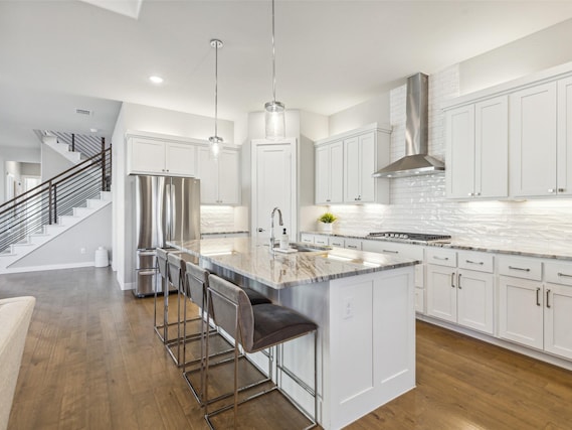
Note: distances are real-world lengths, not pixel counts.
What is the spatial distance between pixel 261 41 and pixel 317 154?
247 cm

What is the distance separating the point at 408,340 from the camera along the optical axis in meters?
2.18

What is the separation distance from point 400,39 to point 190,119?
12.9 ft

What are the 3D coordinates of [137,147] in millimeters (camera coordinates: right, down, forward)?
(-2330, -1059, 4977)

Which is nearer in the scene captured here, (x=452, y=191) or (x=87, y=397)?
(x=87, y=397)

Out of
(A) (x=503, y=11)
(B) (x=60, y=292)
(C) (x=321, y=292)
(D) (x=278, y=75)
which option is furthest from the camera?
(B) (x=60, y=292)

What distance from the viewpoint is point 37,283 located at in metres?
5.75

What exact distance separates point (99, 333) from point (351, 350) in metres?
2.85

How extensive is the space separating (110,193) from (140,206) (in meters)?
3.75

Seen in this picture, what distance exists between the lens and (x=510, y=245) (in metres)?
3.20

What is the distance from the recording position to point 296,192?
5.36 meters

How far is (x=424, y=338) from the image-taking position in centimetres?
307

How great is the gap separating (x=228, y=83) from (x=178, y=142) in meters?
1.48

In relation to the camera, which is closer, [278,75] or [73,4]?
[73,4]

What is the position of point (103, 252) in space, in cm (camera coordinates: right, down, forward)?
(-429, 87, 747)

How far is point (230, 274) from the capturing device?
3171 millimetres

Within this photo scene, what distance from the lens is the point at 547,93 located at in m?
2.72

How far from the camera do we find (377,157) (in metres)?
4.49

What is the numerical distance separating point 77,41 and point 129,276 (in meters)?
3.37

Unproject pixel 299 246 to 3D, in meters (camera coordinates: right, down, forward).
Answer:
(0.13, 0.31, 3.04)

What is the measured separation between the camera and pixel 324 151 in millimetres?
5391

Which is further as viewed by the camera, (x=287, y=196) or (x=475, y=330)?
(x=287, y=196)

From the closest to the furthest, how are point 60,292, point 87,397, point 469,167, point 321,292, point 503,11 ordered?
point 321,292
point 87,397
point 503,11
point 469,167
point 60,292
